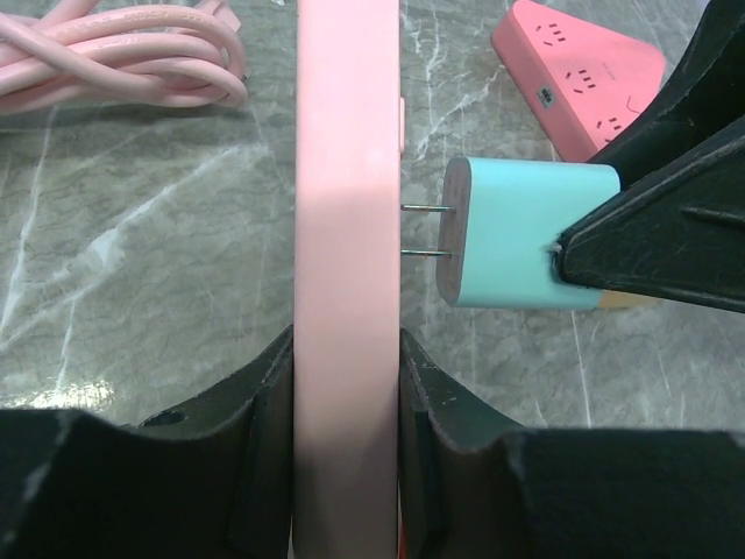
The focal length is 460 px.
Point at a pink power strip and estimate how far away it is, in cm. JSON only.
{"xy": [586, 76], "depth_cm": 32.5}
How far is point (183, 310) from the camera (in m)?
0.19
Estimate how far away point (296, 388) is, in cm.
11.3
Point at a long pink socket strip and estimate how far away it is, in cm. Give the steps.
Pixel: (347, 218)
Opposite edges: (296, 279), (399, 279)
Apparent size = 399 - 296 = 103 px
Real size ≈ 2.6 cm
Distance from the camera = focal length × real size / apparent size = 460 × 2.6 / 103 = 11.6 cm
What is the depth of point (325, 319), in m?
0.11
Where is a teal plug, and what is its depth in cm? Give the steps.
Pixel: (516, 206)
Opposite edges: (524, 308), (532, 161)
Apparent size = √((532 - 524)² + (308 - 161)²) = 147 px
Real size ≈ 4.0 cm
Distance from the camera = focal length × real size / apparent size = 460 × 4.0 / 147 = 12.5 cm
